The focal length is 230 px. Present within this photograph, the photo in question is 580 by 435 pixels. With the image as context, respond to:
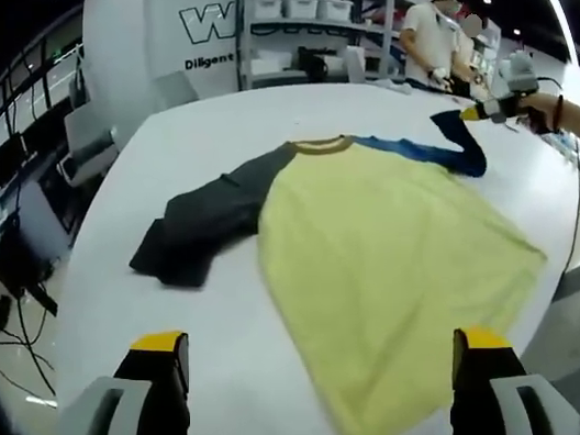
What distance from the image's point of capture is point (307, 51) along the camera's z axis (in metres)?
2.294

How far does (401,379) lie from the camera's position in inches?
5.11

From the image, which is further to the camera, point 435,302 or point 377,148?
point 377,148

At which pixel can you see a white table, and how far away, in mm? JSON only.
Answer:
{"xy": [214, 330], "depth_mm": 175}

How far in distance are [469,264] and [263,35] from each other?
9.240ft

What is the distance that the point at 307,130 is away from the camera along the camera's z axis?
49.5 cm

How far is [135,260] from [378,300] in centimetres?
26.6

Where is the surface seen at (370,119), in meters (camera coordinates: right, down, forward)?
(0.212, -0.271, 0.568)

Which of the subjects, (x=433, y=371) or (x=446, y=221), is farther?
(x=446, y=221)

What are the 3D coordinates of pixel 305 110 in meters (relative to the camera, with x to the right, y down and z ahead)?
(0.039, -0.309, 0.623)

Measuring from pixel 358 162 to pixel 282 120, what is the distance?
0.908ft

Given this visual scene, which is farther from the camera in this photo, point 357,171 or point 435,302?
point 357,171

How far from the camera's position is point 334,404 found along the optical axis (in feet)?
0.406

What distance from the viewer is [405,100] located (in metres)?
0.829

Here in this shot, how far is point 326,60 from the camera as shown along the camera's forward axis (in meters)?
1.962

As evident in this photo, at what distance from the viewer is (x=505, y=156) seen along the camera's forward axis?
1.490ft

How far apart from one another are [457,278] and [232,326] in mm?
225

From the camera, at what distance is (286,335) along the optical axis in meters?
0.171
